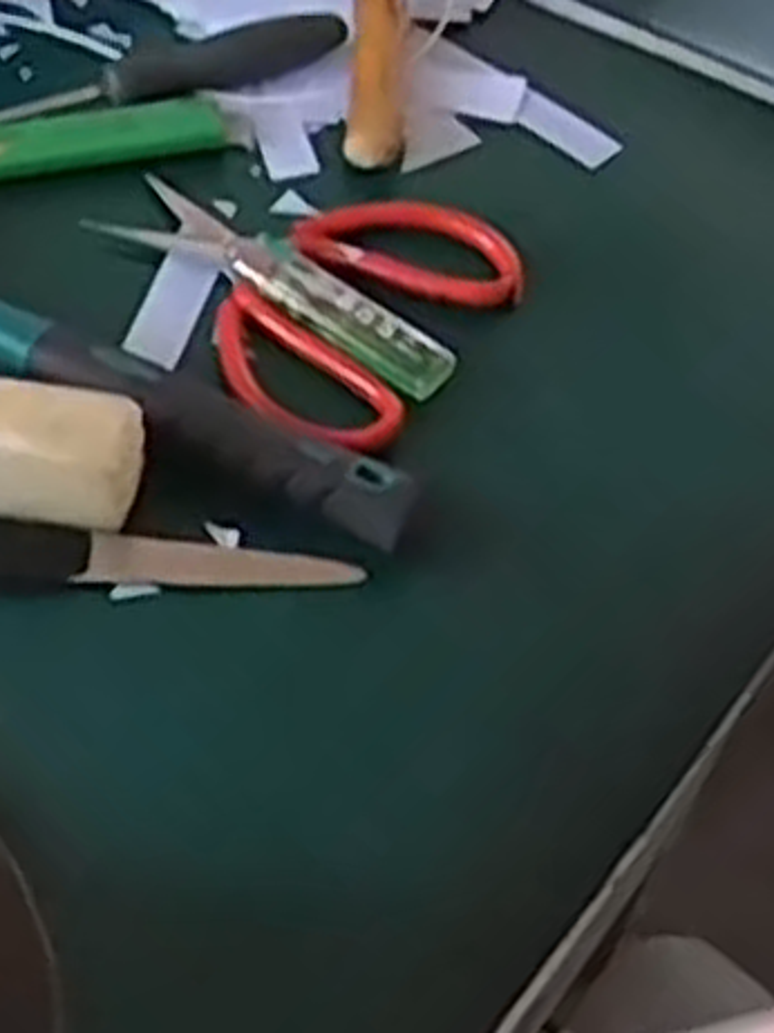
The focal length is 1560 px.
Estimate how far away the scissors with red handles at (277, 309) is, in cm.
57.6
